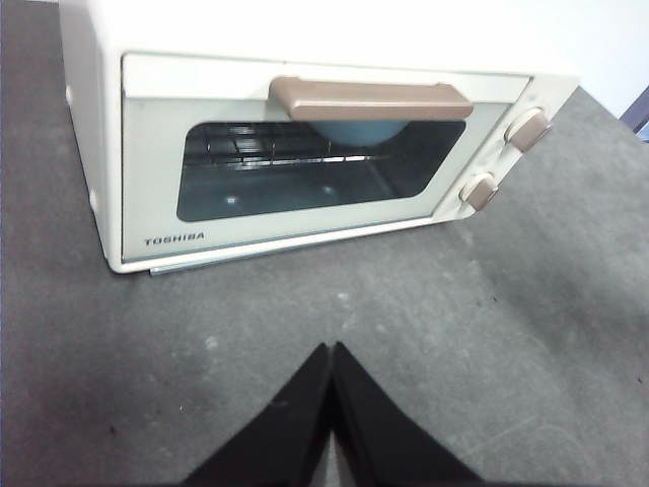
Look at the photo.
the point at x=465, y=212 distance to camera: 50 centimeters
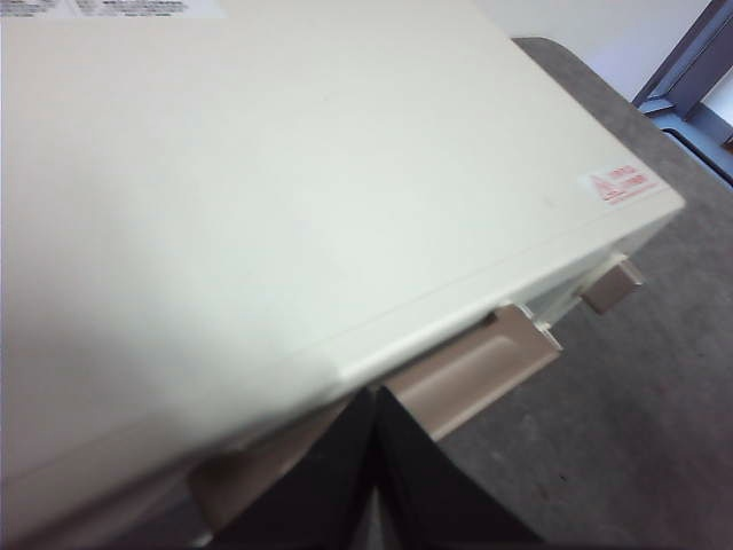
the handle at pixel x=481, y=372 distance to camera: 18 centimeters
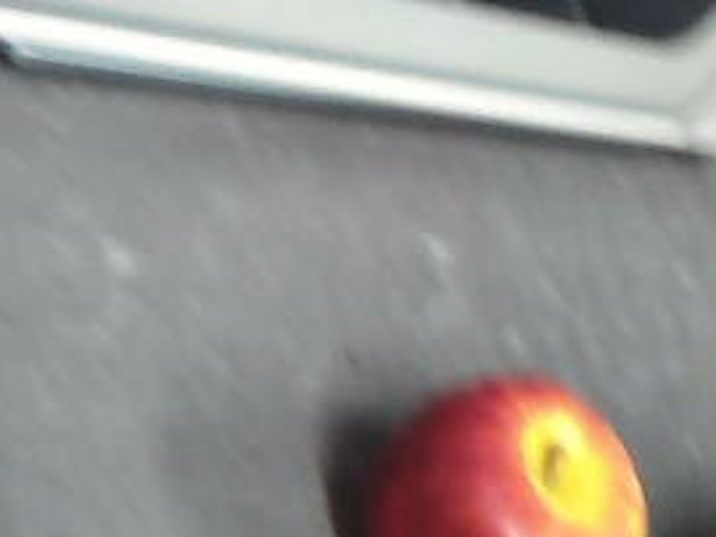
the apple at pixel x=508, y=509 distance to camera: 31 centimeters
